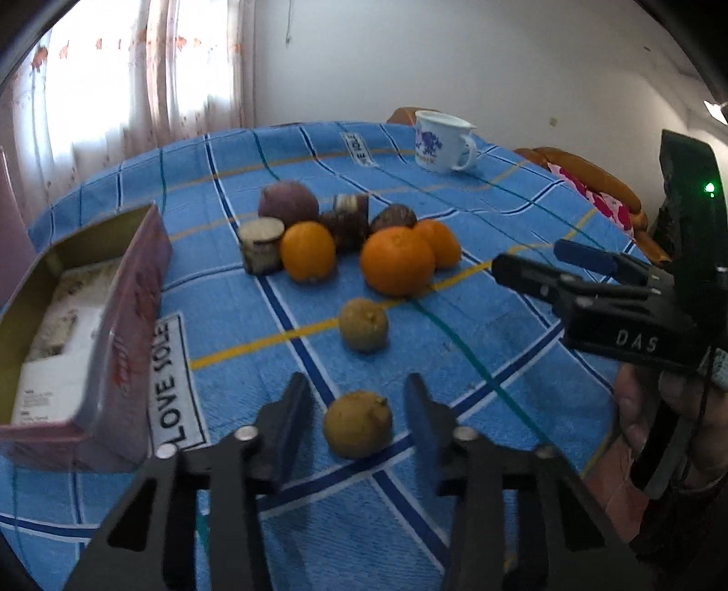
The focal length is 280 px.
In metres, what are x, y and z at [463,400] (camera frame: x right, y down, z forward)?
(0.052, 0.044, 0.123)

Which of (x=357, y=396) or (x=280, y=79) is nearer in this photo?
(x=357, y=396)

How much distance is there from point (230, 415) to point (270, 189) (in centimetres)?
15.9

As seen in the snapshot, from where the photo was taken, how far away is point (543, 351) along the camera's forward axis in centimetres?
14.9

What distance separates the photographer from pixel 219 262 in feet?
0.626

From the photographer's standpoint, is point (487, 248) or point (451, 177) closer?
point (487, 248)

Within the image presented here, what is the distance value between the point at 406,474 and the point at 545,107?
3.158 meters

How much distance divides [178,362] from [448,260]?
186mm

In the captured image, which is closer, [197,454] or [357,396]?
[197,454]

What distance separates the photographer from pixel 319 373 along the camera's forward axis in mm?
130

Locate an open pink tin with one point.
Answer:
(87,318)

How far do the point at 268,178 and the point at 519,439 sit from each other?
374 mm

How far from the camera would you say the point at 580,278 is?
0.303 feet

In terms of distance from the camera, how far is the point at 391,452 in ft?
0.341

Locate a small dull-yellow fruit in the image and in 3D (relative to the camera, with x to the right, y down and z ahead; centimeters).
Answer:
(357, 424), at (0.1, 4.1, 9.4)

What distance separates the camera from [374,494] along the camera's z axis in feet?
0.297

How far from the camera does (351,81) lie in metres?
1.765

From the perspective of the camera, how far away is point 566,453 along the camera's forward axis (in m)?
0.098

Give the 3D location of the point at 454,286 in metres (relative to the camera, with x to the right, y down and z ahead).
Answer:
(0.068, -0.017, 0.184)
